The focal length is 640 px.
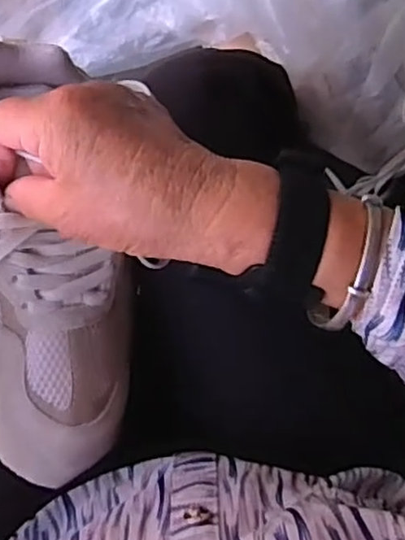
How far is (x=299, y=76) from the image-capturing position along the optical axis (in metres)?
0.667

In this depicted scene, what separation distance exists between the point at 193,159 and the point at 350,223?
0.234ft

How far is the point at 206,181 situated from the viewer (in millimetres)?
265

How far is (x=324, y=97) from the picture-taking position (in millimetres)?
689

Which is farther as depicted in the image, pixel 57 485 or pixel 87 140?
pixel 57 485

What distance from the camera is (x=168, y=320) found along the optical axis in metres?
0.420

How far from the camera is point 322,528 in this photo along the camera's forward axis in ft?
0.920

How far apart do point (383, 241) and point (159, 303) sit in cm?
18.7

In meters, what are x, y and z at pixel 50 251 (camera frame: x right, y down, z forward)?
(-0.081, -0.010, 0.333)

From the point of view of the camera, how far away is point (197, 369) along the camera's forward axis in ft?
1.373

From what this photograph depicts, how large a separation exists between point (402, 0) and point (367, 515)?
20.93 inches

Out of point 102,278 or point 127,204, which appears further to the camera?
point 102,278

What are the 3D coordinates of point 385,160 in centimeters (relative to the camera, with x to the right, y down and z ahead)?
(21.1, -12.8, 73.7)

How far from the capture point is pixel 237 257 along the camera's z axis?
26.6cm

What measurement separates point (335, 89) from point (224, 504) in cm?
49.8

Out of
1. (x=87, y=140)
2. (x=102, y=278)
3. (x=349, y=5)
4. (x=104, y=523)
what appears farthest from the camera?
(x=349, y=5)

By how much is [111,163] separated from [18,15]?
579 mm

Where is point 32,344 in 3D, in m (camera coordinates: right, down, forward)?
(-0.091, 0.039, 0.340)

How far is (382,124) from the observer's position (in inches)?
27.75

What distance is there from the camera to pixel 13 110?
27.3 cm

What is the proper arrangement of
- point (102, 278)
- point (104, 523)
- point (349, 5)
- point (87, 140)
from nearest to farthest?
point (87, 140)
point (104, 523)
point (102, 278)
point (349, 5)

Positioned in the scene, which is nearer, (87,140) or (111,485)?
(87,140)

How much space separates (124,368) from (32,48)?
20.3 centimetres
